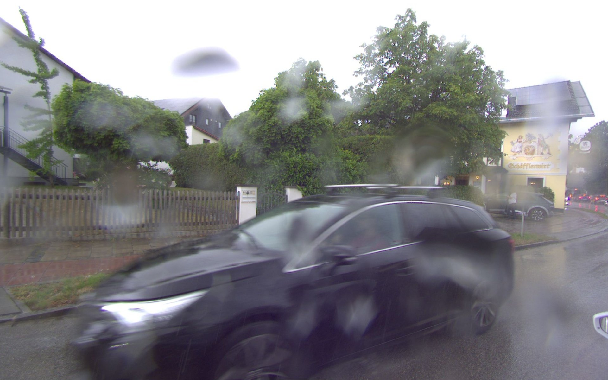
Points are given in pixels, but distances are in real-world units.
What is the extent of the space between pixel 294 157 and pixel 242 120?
202 cm

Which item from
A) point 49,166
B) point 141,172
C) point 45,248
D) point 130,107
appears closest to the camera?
point 45,248

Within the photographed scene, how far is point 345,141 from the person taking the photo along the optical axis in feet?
41.7

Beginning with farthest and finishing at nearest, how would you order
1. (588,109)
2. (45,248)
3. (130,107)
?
(588,109) > (130,107) > (45,248)

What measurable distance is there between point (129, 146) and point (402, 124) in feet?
37.1

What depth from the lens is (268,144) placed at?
31.6ft

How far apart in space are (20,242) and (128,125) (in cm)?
488

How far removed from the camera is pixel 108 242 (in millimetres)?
6991

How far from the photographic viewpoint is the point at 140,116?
10.3m

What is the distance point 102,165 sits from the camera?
61.4 feet

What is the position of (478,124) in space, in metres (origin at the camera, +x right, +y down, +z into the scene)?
(7.67, -2.92, 13.91)

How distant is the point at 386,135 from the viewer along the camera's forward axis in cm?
1179

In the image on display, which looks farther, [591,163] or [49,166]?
[591,163]

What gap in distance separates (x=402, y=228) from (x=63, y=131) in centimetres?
1179

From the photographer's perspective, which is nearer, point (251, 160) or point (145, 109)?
point (251, 160)

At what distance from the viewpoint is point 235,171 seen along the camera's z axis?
18589mm

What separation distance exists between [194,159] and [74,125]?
11585mm

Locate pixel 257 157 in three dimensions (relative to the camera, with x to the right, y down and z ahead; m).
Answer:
(-1.52, -1.04, 9.72)

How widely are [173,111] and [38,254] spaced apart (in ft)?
21.6

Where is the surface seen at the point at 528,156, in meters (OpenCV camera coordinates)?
(17.16, -2.67, 24.06)

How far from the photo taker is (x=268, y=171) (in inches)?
388

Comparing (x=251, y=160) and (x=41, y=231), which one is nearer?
(x=41, y=231)

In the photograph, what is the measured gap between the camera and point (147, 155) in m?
10.7
